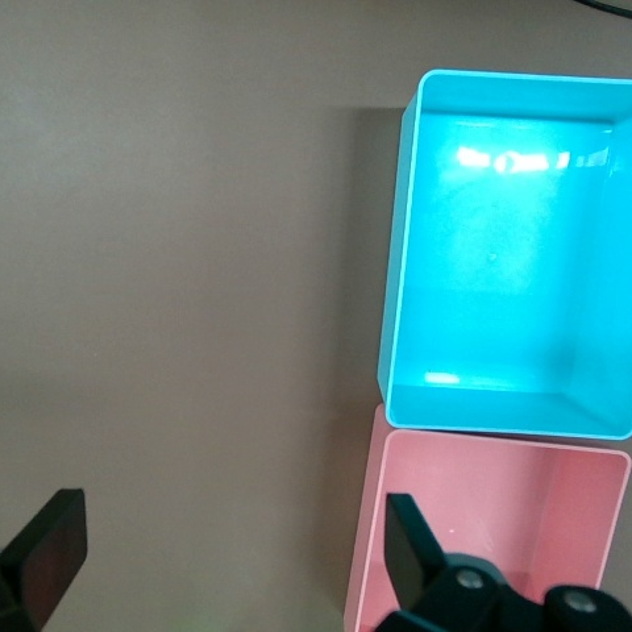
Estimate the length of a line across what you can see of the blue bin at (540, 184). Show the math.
Actual size: about 32.1 cm
Opposite edges: (518, 431), (552, 76)
Size in the image = sqrt((552 - 518)^2 + (431 - 76)^2) = 357 px
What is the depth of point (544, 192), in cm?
53.9
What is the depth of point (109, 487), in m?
0.61
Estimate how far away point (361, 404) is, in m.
0.59
